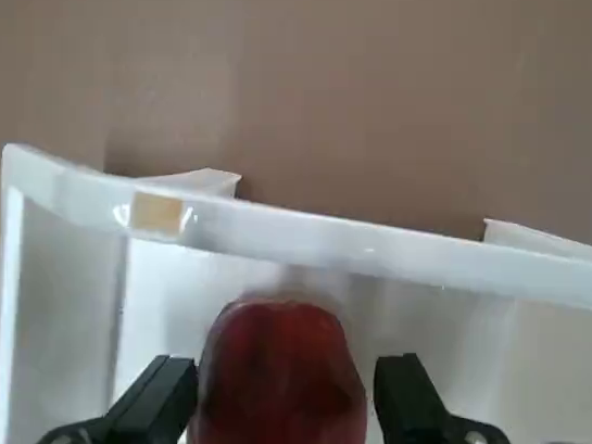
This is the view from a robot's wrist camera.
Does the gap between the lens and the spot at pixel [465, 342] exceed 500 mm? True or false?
false

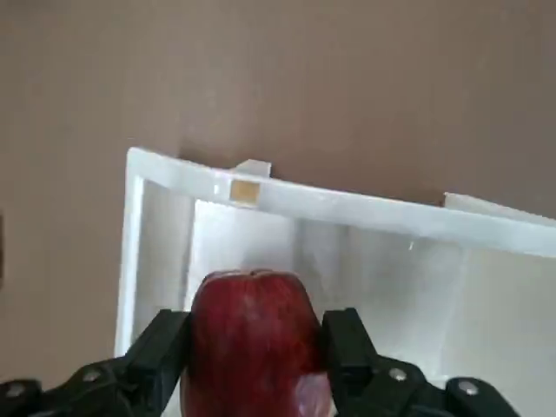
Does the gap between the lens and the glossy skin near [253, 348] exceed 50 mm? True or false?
true

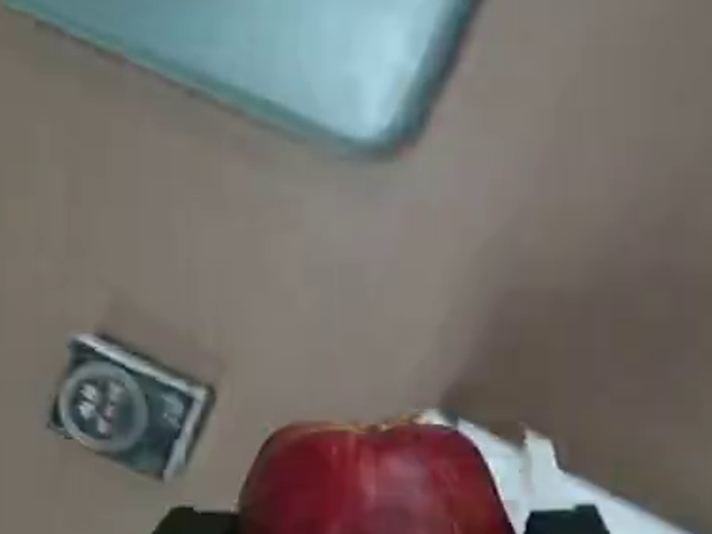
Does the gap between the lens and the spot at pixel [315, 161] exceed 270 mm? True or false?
true

